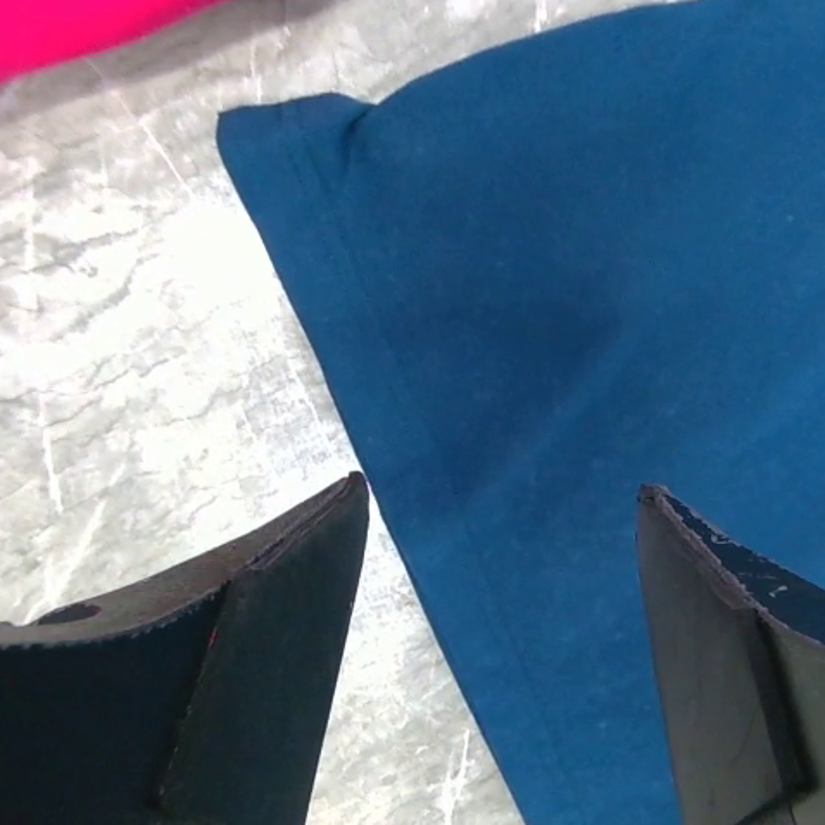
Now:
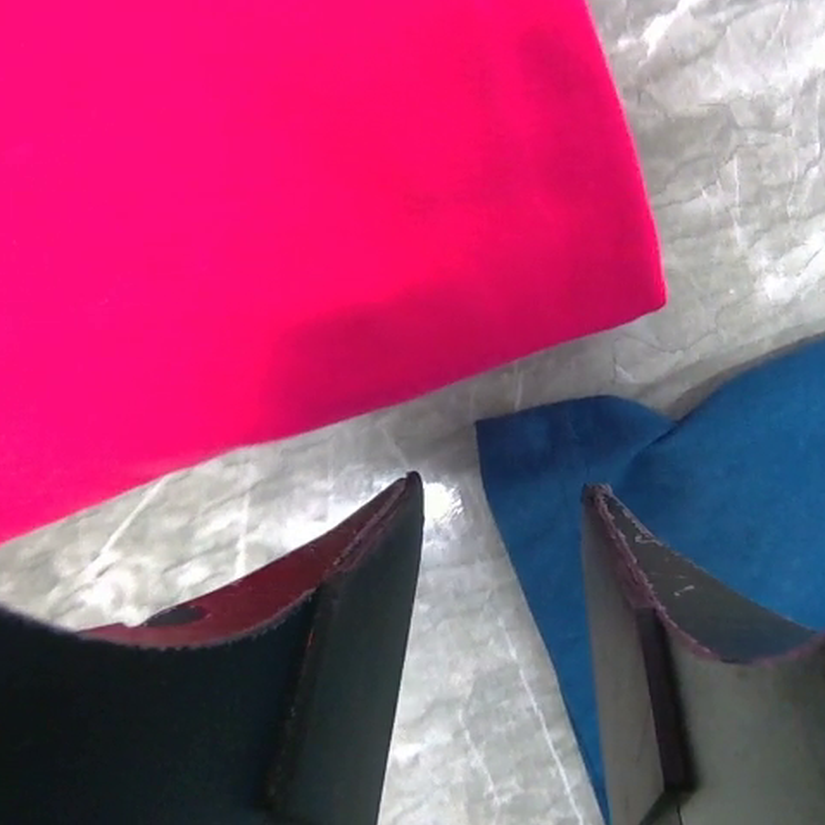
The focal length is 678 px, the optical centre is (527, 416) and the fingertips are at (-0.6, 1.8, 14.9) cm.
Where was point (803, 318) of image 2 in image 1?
[490, 34]
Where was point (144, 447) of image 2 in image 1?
out of view
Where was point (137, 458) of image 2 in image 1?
out of view
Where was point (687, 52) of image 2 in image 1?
out of view
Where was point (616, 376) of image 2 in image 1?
[338, 82]
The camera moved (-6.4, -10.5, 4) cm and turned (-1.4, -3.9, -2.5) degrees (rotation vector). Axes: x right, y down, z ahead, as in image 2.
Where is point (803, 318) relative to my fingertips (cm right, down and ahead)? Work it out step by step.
Same point in image 1: (490, 34)
Lens distortion: small
With the camera's turn undone = (490, 34) rotated by (1.4, 3.9, 2.5) degrees = (553, 12)
Shift in y = 12 - 318 = -306 px
Pixels from centre = 12 - 416 = -404 px
Depth = (focal length * move down - pixels from centre * move ahead) / shift = (678 * (-10.5) - (-404) * 4) / (-306) = (-7119 - (-1616)) / (-306) = -5503 / (-306) = 18.0 cm
Right of the camera = (x - centre x) * depth / focal length = (803 - 527) * 18.0 / 678 = 7.3 cm
Down from the camera = (y - centre y) * depth / focal length = (318 - 416) * 18.0 / 678 = -2.6 cm
From the fingertips = (right, down, depth) - fingertips = (7.3, -2.6, 18.0) - (-0.6, 1.8, 14.9) = (7.9, -4.4, 3.1) cm
Would the fingertips close on that exact spot? no
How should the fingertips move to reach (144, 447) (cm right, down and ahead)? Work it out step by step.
Same point in image 1: out of view, so can't triangulate
Estimated depth ~ 13.1 cm
Right of the camera = (x - centre x) * depth / focal length = (144 - 527) * 13.1 / 678 = -7.4 cm
Down from the camera = (y - centre y) * depth / focal length = (447 - 416) * 13.1 / 678 = 0.6 cm
From the fingertips = (right, down, depth) - fingertips = (-7.4, 0.6, 13.1) - (-0.6, 1.8, 14.9) = (-6.8, -1.2, -1.8) cm
Would the fingertips close on that exact spot? no
